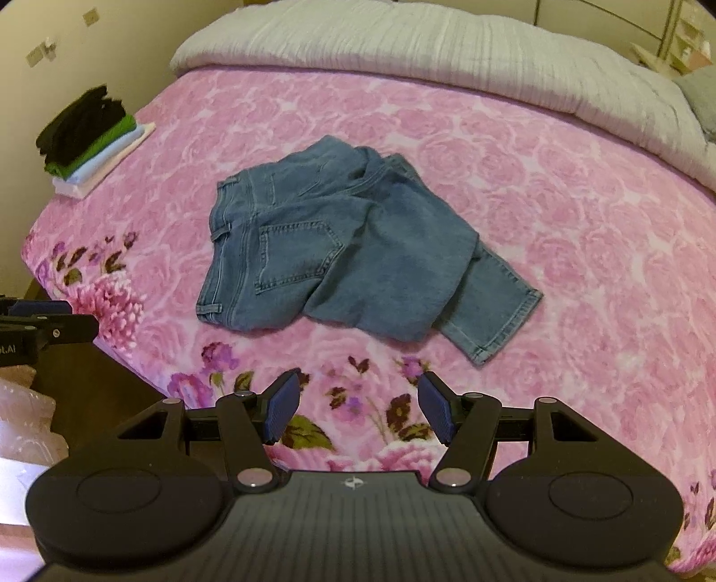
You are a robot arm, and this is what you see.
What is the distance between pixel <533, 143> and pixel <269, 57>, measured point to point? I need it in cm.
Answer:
82.7
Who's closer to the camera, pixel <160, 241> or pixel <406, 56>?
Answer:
pixel <160, 241>
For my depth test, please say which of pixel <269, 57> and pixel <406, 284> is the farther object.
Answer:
pixel <269, 57>
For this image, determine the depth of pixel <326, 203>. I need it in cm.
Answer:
47.9
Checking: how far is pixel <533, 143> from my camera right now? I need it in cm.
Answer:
61.1
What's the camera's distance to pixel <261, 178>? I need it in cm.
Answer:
60.6
